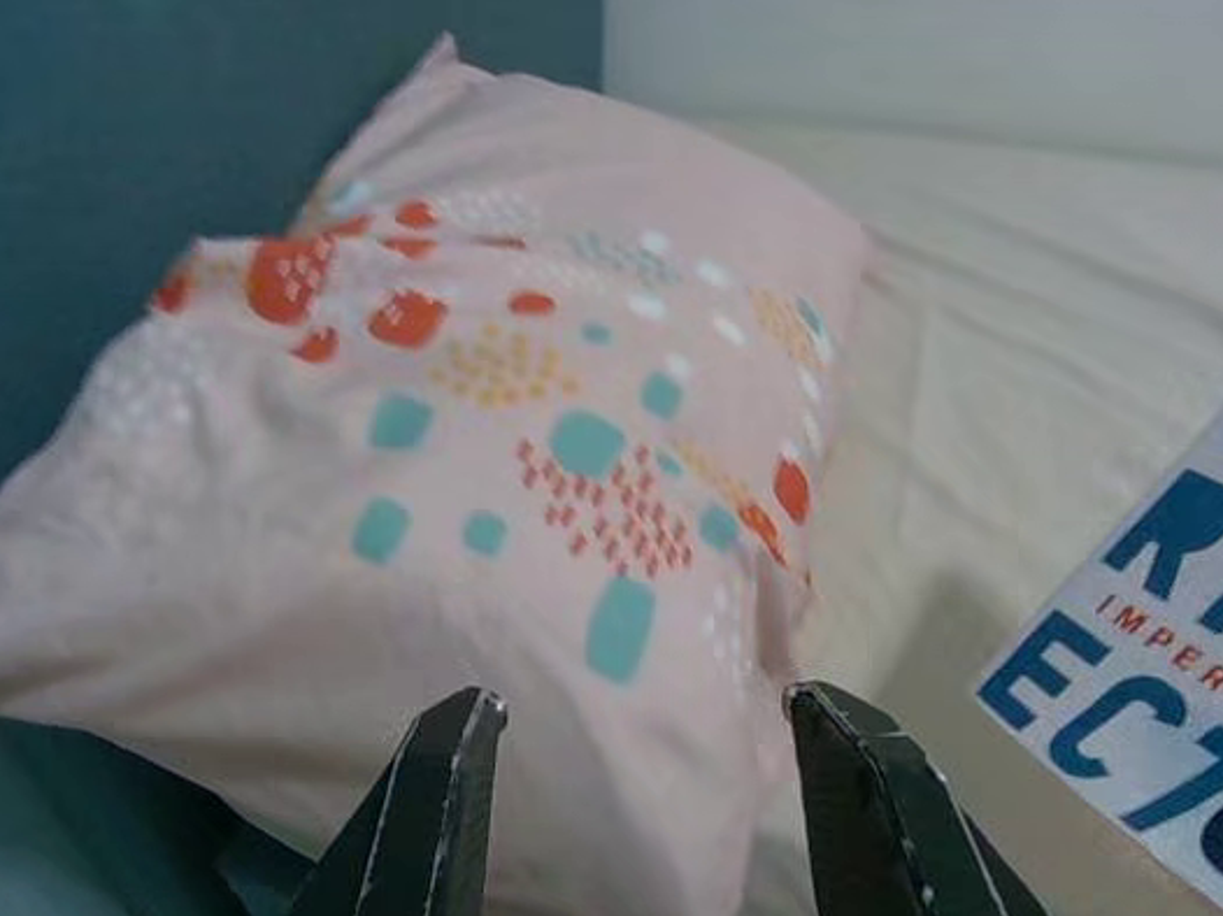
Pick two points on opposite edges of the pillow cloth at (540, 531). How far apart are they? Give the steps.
Real span ≈ 30.4 cm
Edge pixels: (134, 328), (789, 656)
Apparent span = √((789 − 134)² + (656 − 328)²) = 733 px
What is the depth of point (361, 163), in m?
0.58
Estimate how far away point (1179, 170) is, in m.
0.83
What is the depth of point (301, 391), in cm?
37.5
